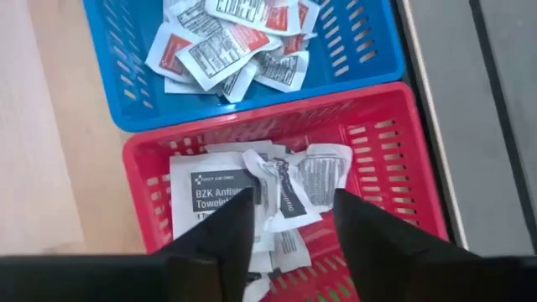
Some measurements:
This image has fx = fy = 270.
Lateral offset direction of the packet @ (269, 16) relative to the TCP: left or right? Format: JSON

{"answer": "left"}

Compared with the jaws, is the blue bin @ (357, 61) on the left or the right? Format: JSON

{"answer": "right"}

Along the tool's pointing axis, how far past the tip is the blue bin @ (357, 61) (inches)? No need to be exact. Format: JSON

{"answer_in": 4}

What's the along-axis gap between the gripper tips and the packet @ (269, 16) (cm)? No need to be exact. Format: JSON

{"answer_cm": 10}

